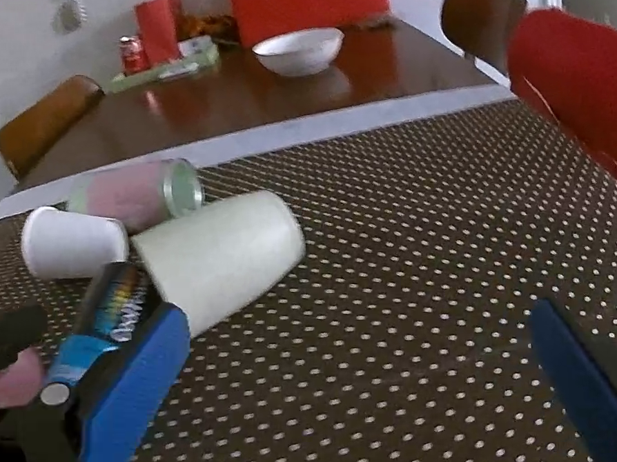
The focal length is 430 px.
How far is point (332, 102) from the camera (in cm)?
62.4
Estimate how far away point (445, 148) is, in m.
0.448
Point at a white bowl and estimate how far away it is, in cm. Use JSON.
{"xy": [305, 52], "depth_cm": 73.2}
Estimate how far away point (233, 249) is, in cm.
27.0
